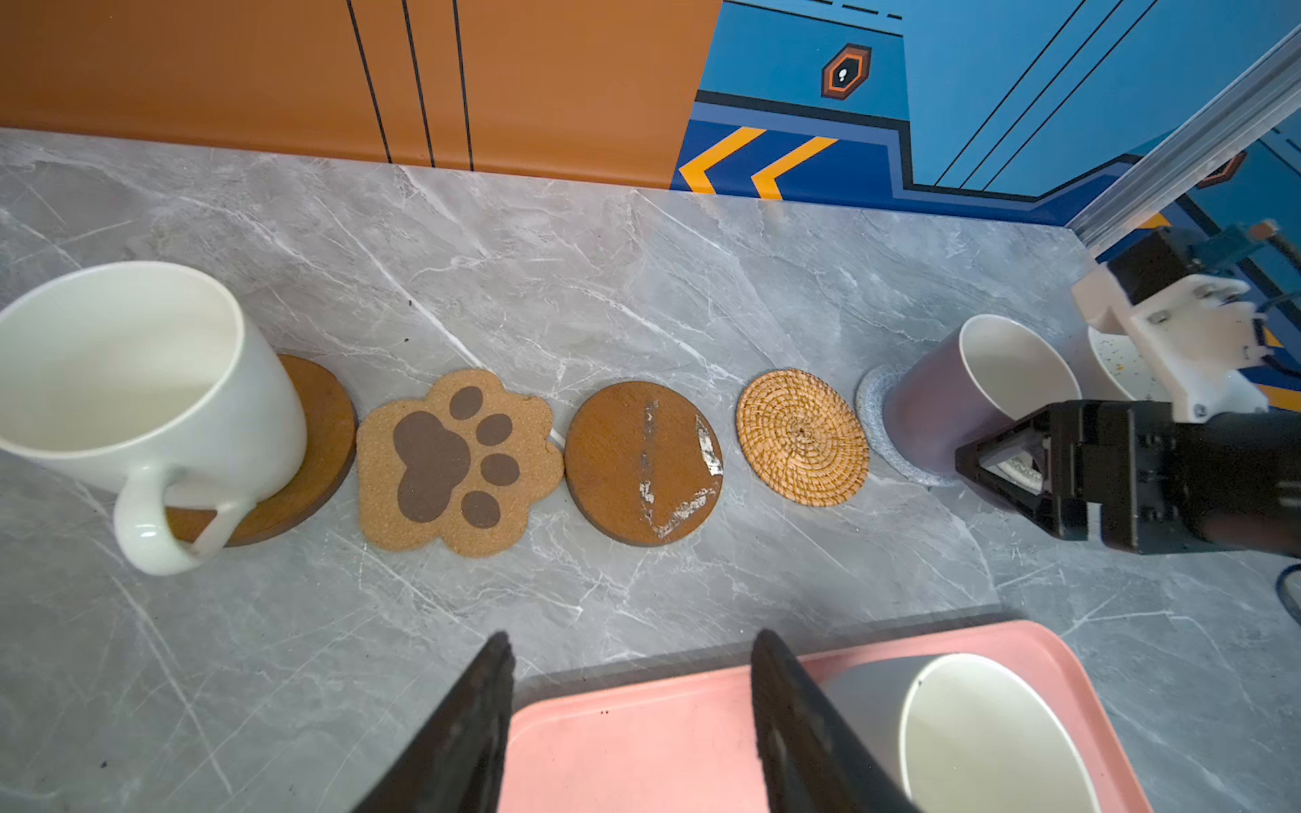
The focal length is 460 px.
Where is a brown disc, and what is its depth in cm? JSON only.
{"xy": [644, 452], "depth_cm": 30.8}
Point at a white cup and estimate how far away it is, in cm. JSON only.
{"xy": [146, 391], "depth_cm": 21.6}
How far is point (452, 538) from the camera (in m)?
0.265
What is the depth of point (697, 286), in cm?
40.9
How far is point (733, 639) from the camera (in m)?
0.277
